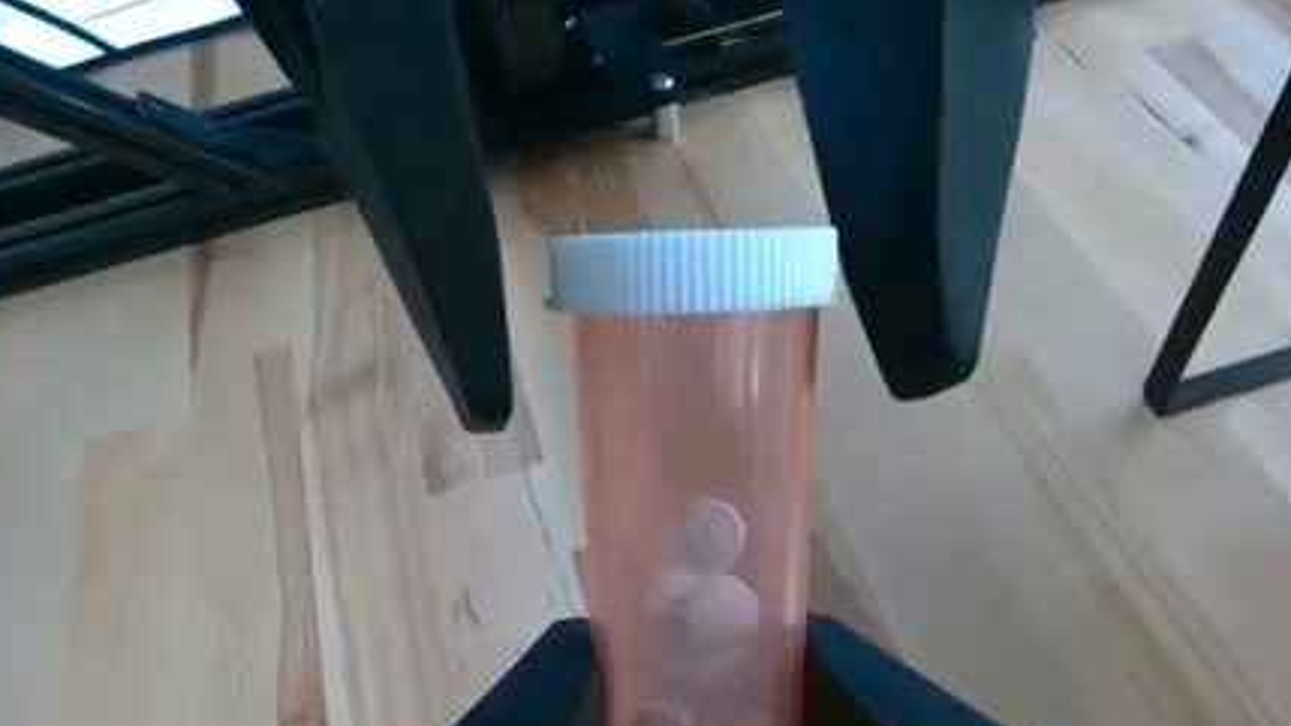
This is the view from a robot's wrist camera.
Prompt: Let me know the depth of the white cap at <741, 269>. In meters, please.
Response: 0.083 meters

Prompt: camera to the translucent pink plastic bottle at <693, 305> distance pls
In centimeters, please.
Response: 8.4 centimeters

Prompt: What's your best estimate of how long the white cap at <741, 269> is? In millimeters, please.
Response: 26 millimeters

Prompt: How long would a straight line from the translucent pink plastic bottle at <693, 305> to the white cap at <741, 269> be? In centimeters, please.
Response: 0.5 centimeters

